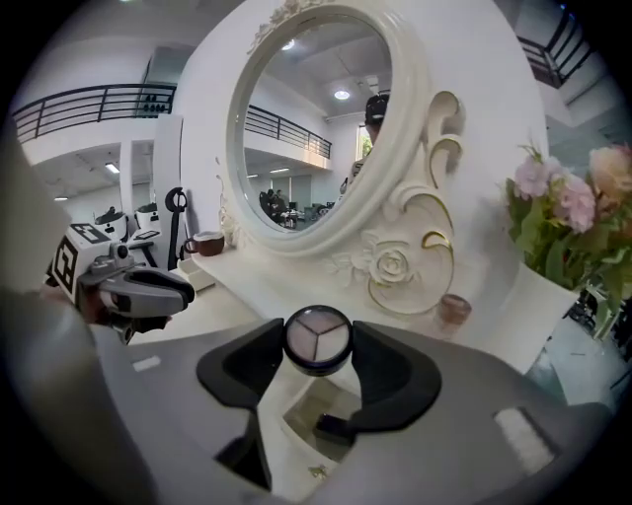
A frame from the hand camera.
**Which is nearer to the camera, would you say: the spot at pixel [323, 324] or the spot at pixel [299, 379]?**
spot at pixel [323, 324]

**Camera-wise, the spot at pixel [243, 323] or the spot at pixel [215, 123], which is closer?**
spot at pixel [243, 323]

**distance camera the spot at pixel [376, 284]
Report lengths in cm. Number only.**
21.3

**The spot at pixel [287, 279] is how far from the camera (cm)? Number only.**
32.9

**How far does the spot at pixel [355, 286] lie from the point of view of this shot (cm)? Number only.**
24.1

**distance from the spot at pixel [376, 284] to the spot at pixel [355, 286] (cm)? Number only.**
3.9

